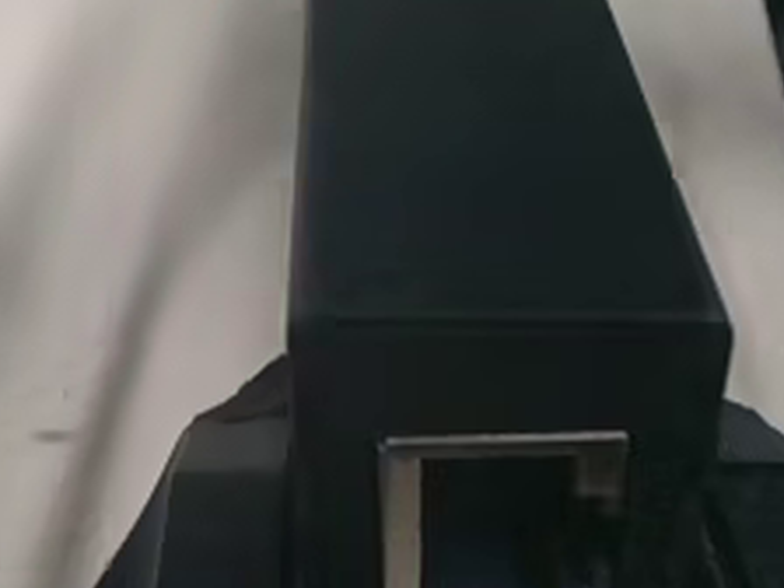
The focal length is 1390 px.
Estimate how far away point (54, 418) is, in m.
0.22
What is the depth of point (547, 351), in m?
0.07
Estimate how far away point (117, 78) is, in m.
0.29
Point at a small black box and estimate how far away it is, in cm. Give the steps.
Pixel: (512, 341)
Endpoints: (299, 463), (705, 463)
Apparent span = 705 − 299 = 406 px
Real span ≈ 2.1 cm
Depth = focal length × real span ÷ apparent span = 1390 × 2.1 ÷ 406 = 7.2 cm
